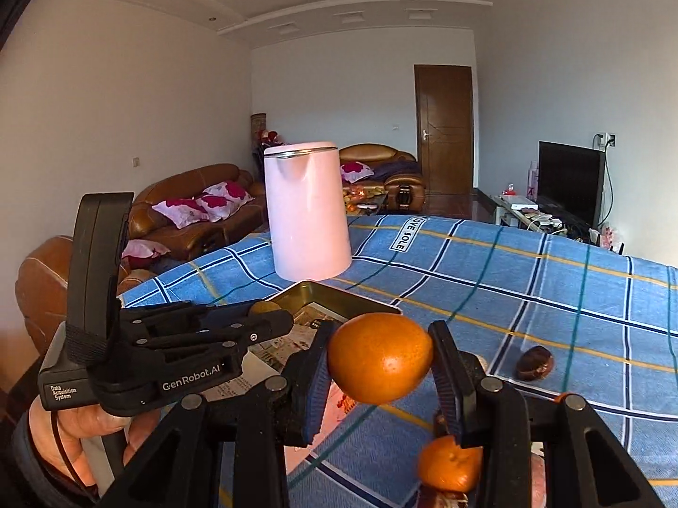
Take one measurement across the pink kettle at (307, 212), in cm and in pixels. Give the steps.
True size ~ 12.7 cm
Edge pixels: (268, 217), (345, 208)
Size in pixels = sqrt((345 - 268)**2 + (217 - 208)**2) = 78 px
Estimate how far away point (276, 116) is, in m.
3.954
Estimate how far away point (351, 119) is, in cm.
397.8
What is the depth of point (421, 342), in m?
0.098
